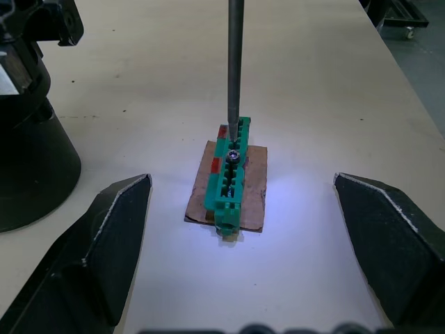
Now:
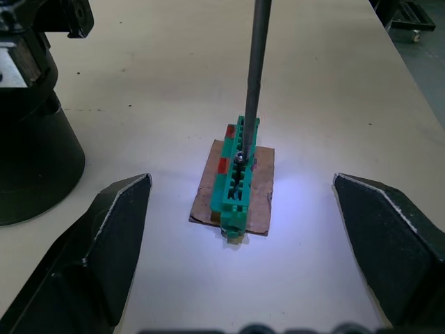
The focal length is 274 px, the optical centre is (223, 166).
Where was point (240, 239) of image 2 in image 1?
[235, 236]
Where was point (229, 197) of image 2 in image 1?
[222, 195]
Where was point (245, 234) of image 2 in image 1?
[240, 231]
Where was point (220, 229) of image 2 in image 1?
[214, 227]
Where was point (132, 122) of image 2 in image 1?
[127, 126]
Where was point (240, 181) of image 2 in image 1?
[233, 179]
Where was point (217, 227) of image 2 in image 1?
[212, 226]
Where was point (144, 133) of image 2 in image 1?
[139, 137]
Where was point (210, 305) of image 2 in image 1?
[207, 303]
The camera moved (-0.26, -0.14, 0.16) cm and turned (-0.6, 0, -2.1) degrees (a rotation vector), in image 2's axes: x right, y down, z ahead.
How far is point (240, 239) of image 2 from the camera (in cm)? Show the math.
Same point in image 1: (235, 236)
Lens distortion: small
Corrected for the turn = (235, 236) rotated by (0.6, 0, 2.1) degrees = (232, 233)
Shift in x = 232 - 240 = -8 px, too small to triangulate
Estimated depth ≈ 9.8 cm
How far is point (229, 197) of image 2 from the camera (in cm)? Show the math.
Same point in image 1: (222, 195)
Lens distortion: small
Corrected for the turn = (222, 195) rotated by (0.6, 0, 2.1) degrees = (221, 192)
Shift in x = 221 - 229 = -8 px, too small to triangulate
Estimated depth ≈ 9.4 cm
